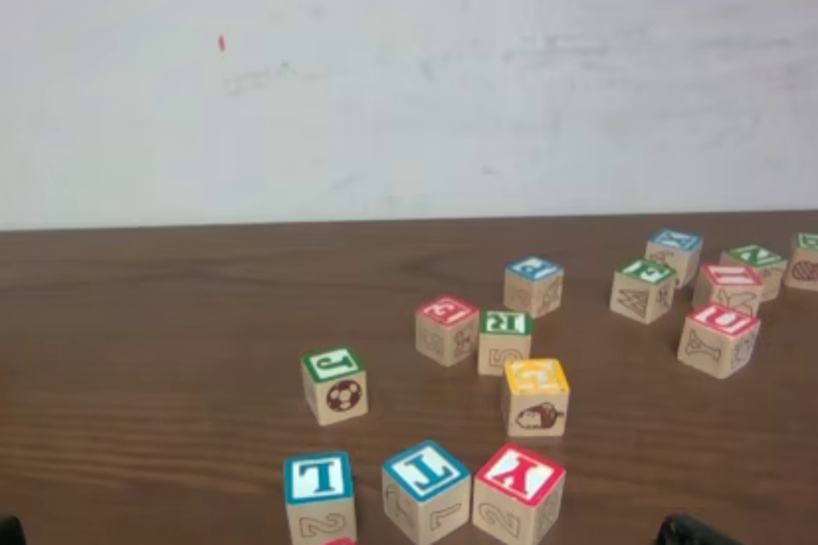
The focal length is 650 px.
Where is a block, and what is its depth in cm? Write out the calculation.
Position in the image: (519, 482)
Endpoints: (493, 536), (539, 455)
Size in the image = √((539 - 493)² + (536 - 455)²) = 93 px
True size ≈ 4.2 cm
Depth = focal length × true size / size in the image = 650 × 4.2 / 93 = 29.4 cm
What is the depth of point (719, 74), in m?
0.520
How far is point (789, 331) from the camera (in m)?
0.410
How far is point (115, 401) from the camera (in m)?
0.408
